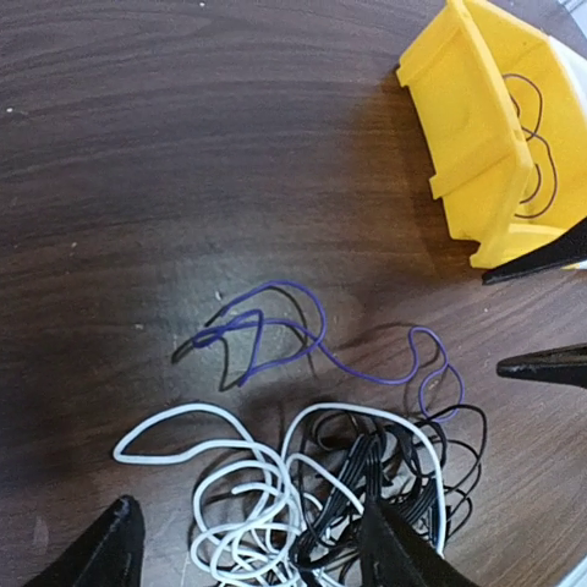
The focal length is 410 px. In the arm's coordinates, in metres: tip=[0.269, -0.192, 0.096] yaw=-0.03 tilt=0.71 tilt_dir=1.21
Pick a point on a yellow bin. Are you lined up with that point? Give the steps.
Yellow bin: pixel (470, 66)
Spot straight below the gripper: (200, 467)
Offset right in the image ~ 0.134 m
Offset up in the image ~ 0.209 m
Image right, in the arm's axes = (cos(yaw), sin(yaw)) = (cos(-0.03), sin(-0.03)) = (1.000, -0.030)
Image up, in the arm's axes = (-sin(yaw), cos(yaw)) = (0.030, 1.000)
Move = offset right * image right + offset up * image up = 0.134 * (1.000, -0.030) + 0.209 * (0.030, 1.000) = (0.140, 0.205) m
Goal = tip + move = (0.269, -0.192) + (0.140, 0.205) = (0.409, 0.013) m
Length of the move = sqrt(0.140**2 + 0.205**2) = 0.248 m
Lined up (within 0.02 m)? 0.248 >= 0.02, so no
